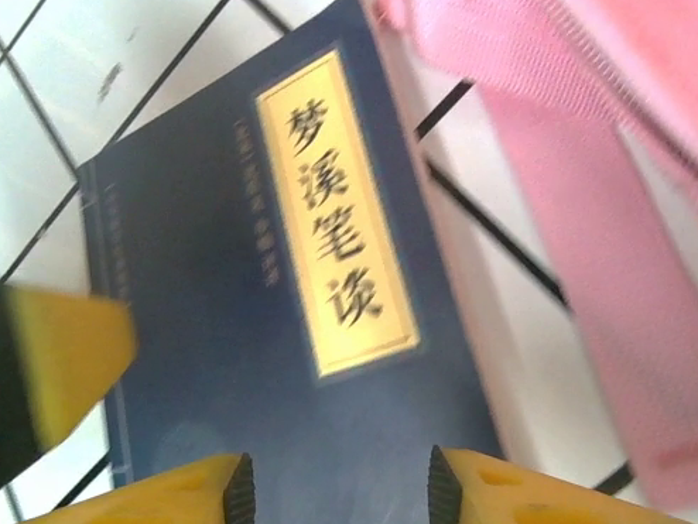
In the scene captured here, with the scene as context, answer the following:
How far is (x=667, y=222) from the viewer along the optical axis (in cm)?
13.0

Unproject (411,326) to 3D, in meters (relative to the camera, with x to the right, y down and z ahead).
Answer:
(0.016, 0.017, 0.145)

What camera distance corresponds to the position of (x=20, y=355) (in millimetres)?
106

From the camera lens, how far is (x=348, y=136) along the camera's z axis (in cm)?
16.2

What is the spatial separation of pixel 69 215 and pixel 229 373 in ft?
0.366

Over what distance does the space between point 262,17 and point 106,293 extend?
113 millimetres

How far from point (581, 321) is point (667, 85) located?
5.5 centimetres

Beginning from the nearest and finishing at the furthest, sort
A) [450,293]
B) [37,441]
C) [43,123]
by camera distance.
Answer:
[37,441] < [450,293] < [43,123]

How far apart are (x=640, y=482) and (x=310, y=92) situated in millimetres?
135

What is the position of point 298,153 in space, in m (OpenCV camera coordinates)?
(-0.015, -0.033, 0.170)

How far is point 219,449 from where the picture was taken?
0.164m

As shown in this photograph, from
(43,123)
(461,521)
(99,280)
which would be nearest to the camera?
(461,521)

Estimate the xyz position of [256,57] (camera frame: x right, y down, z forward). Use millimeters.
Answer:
(-31, -68, 184)

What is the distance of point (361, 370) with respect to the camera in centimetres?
14.9

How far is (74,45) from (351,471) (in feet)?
0.719

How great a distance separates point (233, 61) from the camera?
0.659 feet

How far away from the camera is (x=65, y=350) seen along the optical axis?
0.114 metres

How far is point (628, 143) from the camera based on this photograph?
0.136 m

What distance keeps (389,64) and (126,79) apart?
0.385 feet

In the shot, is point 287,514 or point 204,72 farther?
point 204,72

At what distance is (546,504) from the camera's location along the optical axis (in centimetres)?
7.0

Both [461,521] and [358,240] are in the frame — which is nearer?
[461,521]

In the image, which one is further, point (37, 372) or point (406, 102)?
point (406, 102)
